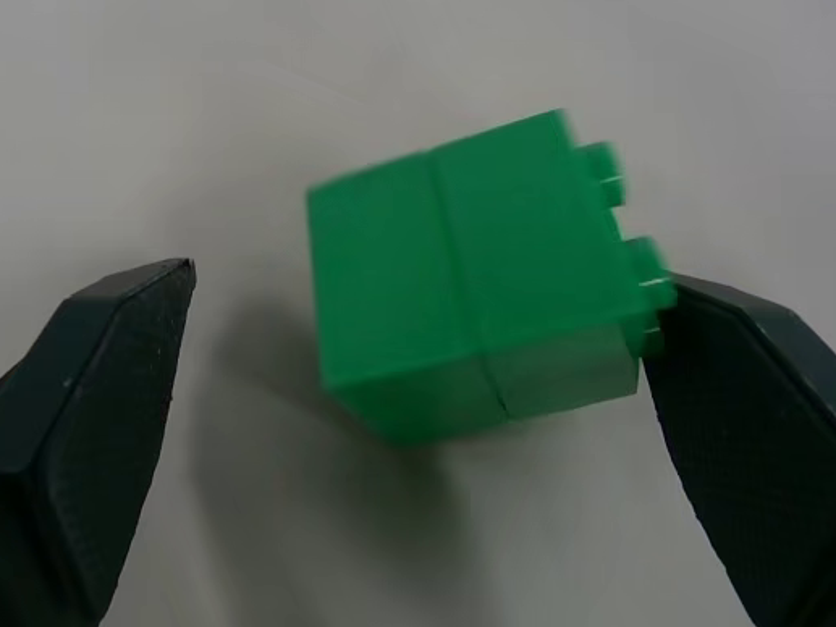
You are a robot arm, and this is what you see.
[request] How far should the jaws open to grab the cube?
[reply] 4.4 cm
